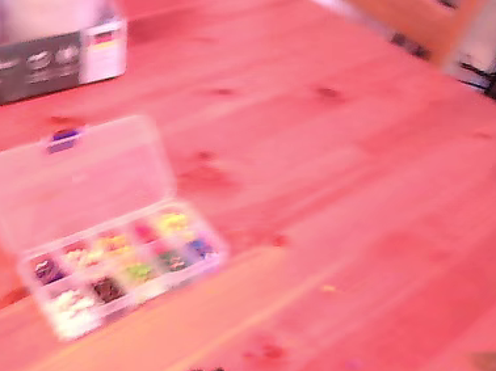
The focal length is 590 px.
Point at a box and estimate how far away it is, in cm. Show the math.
Location: (82, 202)
Opposite edges: (16, 255), (172, 177)
Apparent size = √((172 − 16)² + (255 − 177)²) = 174 px
Physical size ≈ 12.9 cm
Depth = focal length × physical size ÷ apparent size = 590 × 12.9 ÷ 174 = 43.7 cm
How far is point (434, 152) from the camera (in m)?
0.555
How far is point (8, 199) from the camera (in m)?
0.387
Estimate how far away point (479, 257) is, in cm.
46.1
